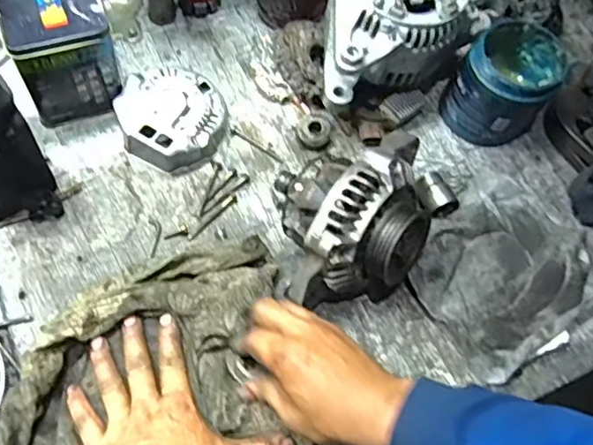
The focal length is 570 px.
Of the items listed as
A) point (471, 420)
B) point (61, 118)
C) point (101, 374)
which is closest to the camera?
point (471, 420)

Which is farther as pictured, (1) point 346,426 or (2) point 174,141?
(2) point 174,141

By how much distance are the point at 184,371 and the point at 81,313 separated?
10.4 centimetres

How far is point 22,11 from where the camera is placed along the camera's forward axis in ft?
1.565

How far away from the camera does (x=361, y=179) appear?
0.469m

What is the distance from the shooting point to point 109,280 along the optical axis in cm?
51.8

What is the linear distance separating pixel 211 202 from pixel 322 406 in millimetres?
230

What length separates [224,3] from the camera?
676 mm

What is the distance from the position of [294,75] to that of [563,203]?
0.309m

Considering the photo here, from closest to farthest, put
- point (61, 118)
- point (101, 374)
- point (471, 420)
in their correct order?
point (471, 420), point (101, 374), point (61, 118)

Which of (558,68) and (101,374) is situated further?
(558,68)

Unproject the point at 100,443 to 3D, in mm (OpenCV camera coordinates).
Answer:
(-154, 170, 438)

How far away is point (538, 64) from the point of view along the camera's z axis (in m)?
0.622

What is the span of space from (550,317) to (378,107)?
0.859ft

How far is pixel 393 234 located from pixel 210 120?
227mm

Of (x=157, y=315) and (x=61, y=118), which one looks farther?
(x=61, y=118)

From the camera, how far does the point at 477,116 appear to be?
0.605 metres

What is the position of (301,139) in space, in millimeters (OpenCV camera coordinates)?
(2, -89, 604)

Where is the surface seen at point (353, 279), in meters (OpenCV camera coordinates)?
(0.046, 0.047, 0.502)

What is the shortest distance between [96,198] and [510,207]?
16.17 inches

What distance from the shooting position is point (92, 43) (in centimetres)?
49.1

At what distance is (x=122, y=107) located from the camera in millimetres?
560

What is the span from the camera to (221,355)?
499 mm
